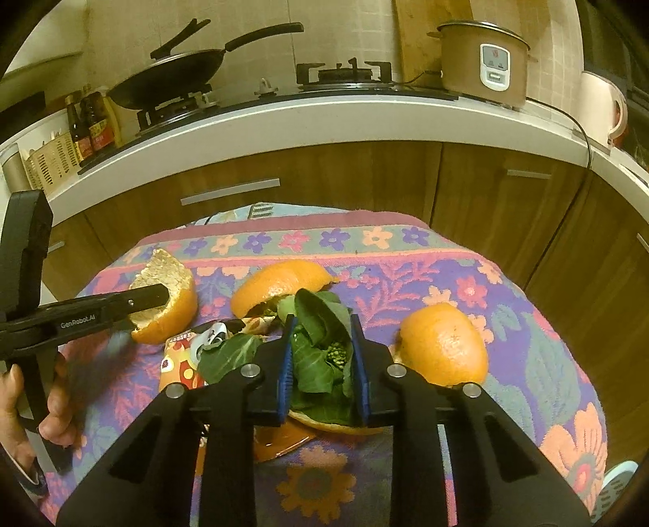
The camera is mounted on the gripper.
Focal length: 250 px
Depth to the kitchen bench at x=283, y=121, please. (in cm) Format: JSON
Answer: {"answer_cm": 24.9}
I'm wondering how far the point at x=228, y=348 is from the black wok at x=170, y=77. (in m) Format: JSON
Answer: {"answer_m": 0.561}
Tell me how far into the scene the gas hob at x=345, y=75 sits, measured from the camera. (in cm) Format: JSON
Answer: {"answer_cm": 42.7}
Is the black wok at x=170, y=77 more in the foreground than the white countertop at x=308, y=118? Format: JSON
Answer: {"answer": false}
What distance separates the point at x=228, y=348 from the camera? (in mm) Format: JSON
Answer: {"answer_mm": 113}
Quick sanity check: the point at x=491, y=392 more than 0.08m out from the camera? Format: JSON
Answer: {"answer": true}
